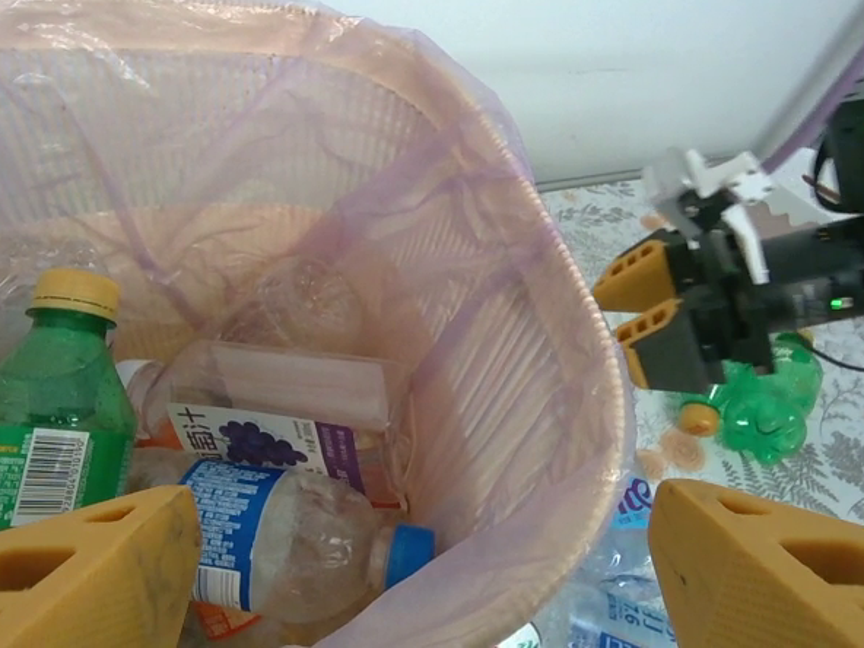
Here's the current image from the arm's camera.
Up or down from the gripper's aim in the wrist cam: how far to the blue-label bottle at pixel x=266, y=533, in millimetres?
That's 117 mm down, gripper frame.
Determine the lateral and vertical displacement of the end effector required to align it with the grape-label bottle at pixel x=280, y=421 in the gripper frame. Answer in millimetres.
The in-plane displacement from the gripper axis to the grape-label bottle at pixel x=280, y=421 amounts to 64 mm to the left and 92 mm down.
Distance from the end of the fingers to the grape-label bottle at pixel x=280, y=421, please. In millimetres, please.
Distance is 182 mm.
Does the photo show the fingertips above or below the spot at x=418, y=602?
The fingertips appear above the spot at x=418, y=602 in the photo.
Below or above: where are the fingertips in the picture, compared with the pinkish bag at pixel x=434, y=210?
The fingertips appear below the pinkish bag at pixel x=434, y=210 in the picture.
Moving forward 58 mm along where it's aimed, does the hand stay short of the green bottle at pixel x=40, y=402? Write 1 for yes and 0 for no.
1
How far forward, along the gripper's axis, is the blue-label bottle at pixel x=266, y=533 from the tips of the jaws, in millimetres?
Close to 101 mm.
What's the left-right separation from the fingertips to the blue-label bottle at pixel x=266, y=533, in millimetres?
Roughly 63 mm to the left.
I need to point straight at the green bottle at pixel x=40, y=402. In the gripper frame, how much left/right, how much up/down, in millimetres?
To center the green bottle at pixel x=40, y=402 on the tool axis, the gripper moves 135 mm to the left and 49 mm down.
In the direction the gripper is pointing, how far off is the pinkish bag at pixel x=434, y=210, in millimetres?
Looks like 165 mm.
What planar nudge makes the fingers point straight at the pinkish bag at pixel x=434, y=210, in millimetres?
Adjust 5 mm to the right and 1 mm up.
